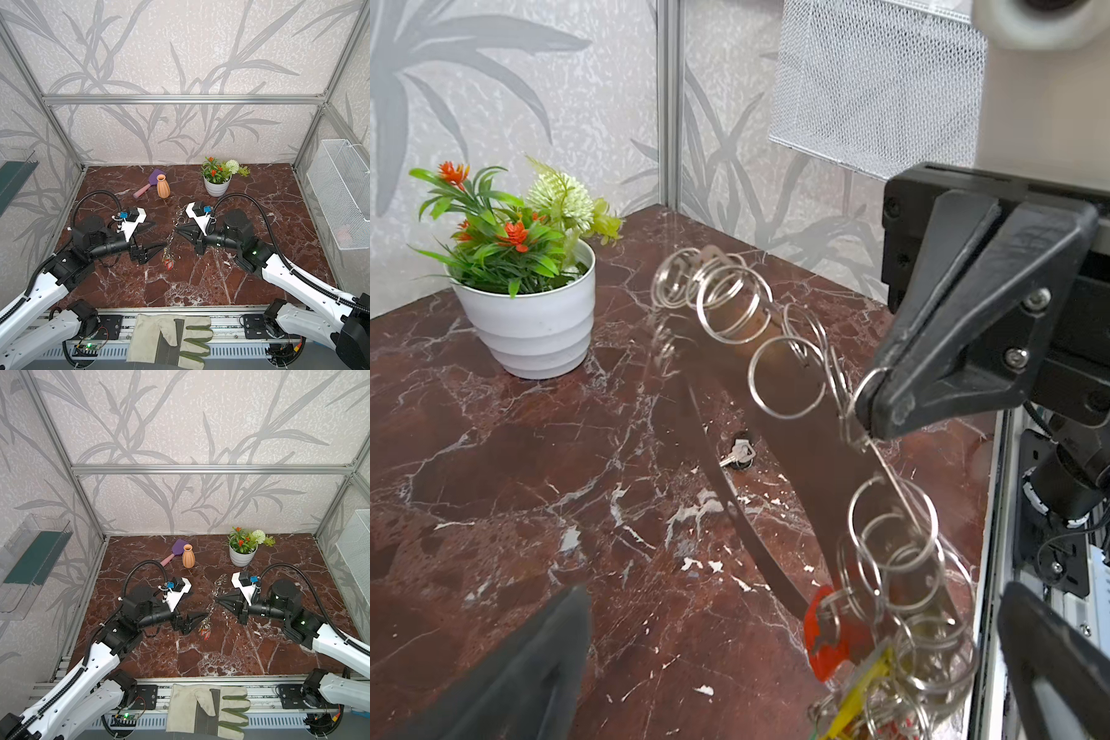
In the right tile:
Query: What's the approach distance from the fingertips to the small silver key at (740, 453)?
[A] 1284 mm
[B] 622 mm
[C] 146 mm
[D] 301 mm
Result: D
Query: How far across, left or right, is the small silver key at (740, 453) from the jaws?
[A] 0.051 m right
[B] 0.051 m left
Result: B
